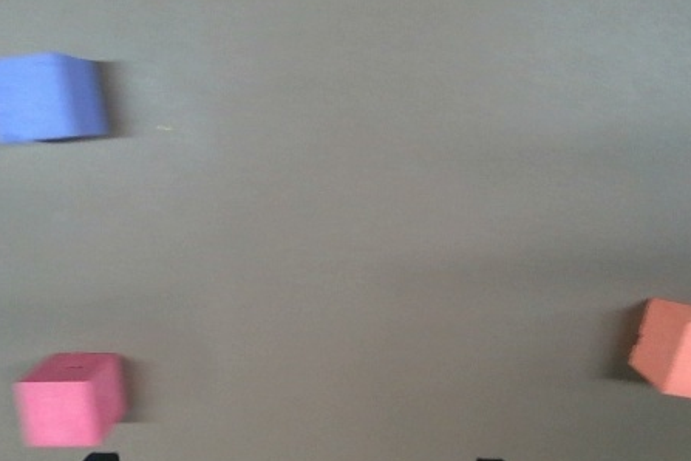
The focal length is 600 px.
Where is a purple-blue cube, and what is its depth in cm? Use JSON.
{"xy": [42, 98], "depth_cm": 43.1}
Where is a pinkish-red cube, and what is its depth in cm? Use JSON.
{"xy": [70, 399], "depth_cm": 49.0}
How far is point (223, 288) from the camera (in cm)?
52.3
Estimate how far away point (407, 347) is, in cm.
53.1
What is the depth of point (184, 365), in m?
0.543
